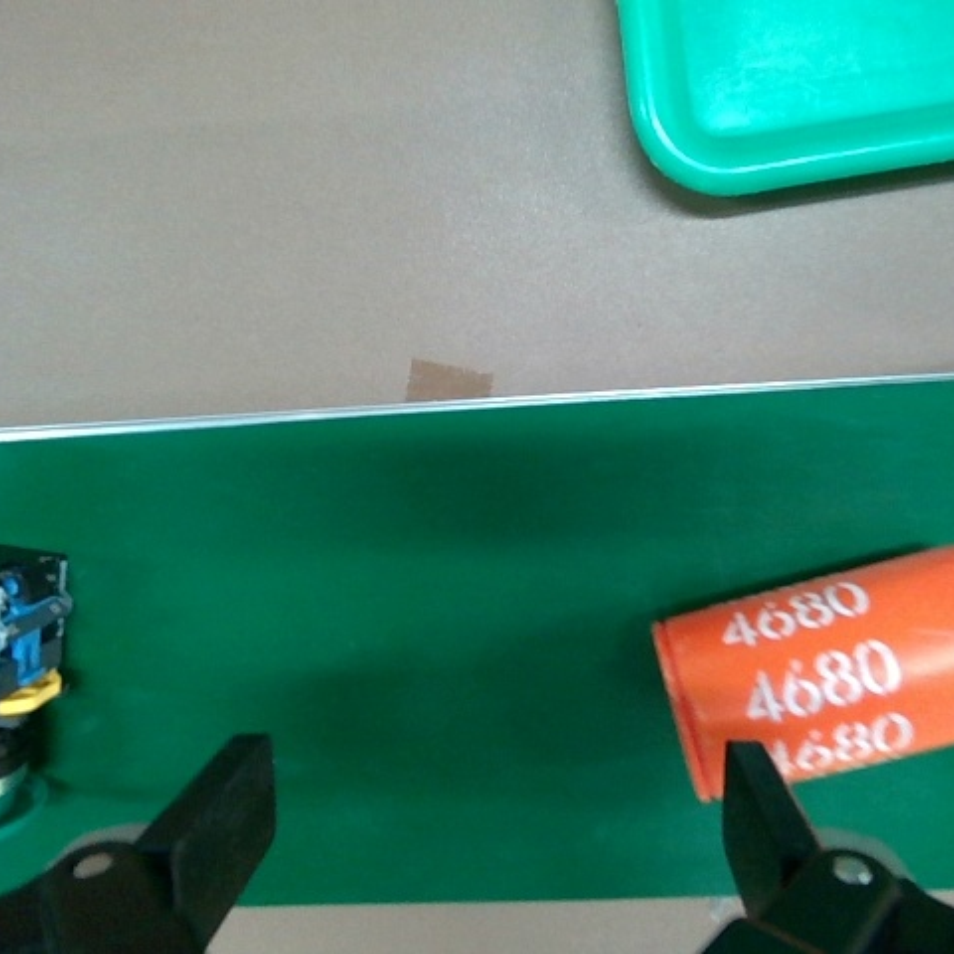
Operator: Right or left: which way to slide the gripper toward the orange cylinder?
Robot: right
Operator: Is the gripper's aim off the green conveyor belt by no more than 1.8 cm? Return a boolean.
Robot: false
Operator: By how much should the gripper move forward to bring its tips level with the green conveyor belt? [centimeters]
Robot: ~4.9 cm
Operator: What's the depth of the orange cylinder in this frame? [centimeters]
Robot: ~17.8 cm
